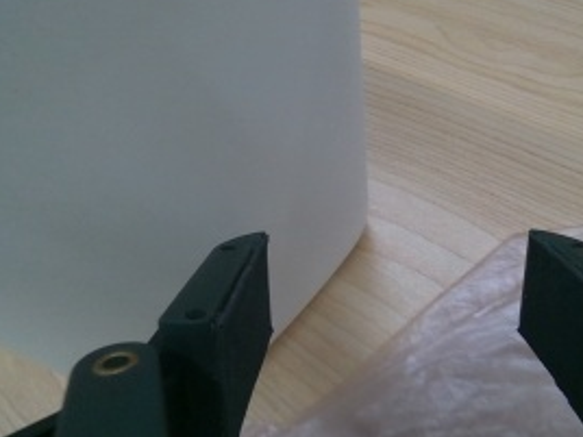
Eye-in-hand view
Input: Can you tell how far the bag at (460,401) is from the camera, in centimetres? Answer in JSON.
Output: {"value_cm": 12.8}
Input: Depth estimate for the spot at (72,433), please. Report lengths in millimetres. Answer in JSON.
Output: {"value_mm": 55}
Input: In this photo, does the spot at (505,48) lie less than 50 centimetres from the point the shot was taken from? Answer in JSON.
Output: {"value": true}
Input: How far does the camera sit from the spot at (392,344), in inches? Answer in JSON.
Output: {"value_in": 5.6}
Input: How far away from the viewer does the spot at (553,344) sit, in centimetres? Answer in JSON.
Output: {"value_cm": 8.3}
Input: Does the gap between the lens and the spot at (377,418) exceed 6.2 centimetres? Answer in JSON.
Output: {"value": true}
